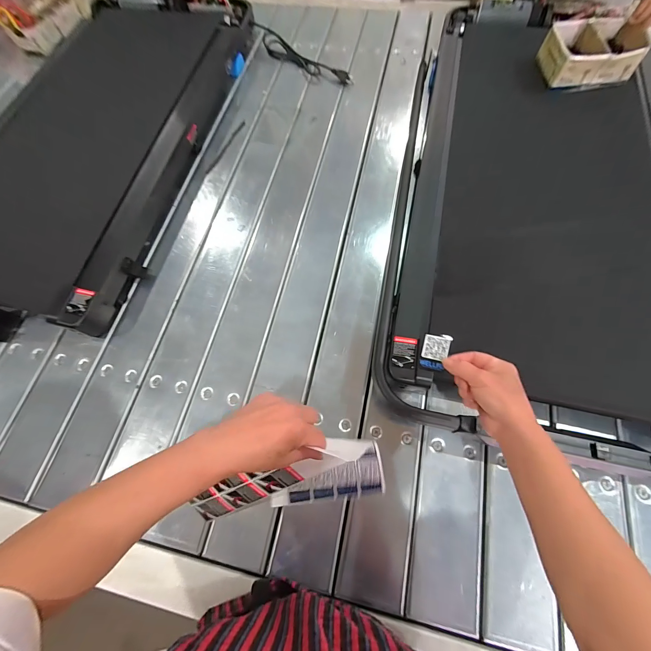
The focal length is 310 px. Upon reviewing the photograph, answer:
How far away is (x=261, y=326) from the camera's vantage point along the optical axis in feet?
1.985

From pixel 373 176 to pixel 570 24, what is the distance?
1.784 ft

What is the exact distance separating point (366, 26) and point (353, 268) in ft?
3.013

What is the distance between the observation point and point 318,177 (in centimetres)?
75.5

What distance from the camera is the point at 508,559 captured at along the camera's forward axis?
0.441 m

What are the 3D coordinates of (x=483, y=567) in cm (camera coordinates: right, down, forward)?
(22.3, 34.3, 44.2)

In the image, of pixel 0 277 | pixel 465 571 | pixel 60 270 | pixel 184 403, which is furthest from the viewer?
pixel 60 270

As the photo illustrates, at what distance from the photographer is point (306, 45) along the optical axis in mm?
978

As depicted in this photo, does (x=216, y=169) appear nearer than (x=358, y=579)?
No

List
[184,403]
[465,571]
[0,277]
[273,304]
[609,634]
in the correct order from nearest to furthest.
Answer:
[609,634] → [465,571] → [184,403] → [273,304] → [0,277]

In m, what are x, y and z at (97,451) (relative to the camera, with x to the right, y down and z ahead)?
(-0.388, 0.214, 0.531)

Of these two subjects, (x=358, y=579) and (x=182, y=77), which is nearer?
(x=358, y=579)

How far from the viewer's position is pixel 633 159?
2.059ft

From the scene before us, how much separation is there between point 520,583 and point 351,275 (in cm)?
54.5

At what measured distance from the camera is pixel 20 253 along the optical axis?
0.830 m

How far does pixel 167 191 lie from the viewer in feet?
2.354

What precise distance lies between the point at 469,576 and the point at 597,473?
0.253 metres

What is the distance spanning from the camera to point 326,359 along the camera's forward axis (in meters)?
0.572

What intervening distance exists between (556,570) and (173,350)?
0.607 m

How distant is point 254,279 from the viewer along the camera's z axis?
653 millimetres

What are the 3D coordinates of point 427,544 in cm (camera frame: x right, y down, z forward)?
(15.0, 32.0, 45.7)

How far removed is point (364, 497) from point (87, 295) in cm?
59.7

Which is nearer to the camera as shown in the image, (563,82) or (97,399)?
(97,399)
